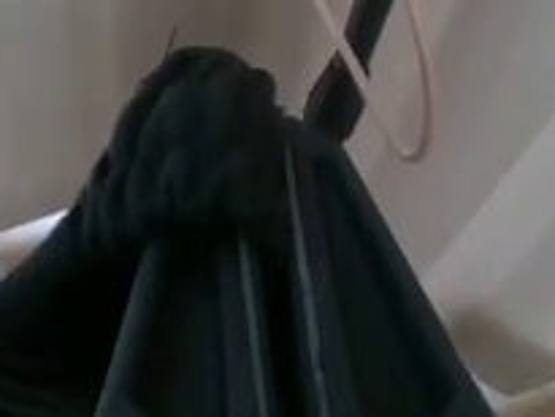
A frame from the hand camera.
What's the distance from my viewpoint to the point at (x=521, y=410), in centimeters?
133.7

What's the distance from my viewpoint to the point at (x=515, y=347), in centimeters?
121.4

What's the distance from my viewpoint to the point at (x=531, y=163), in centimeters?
86.1

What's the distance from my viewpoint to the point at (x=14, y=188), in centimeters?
119.6

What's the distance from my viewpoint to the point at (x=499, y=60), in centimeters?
79.3

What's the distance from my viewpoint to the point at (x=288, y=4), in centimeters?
79.6

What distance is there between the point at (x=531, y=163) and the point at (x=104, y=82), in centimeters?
45.3

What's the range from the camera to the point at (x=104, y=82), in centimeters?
95.0

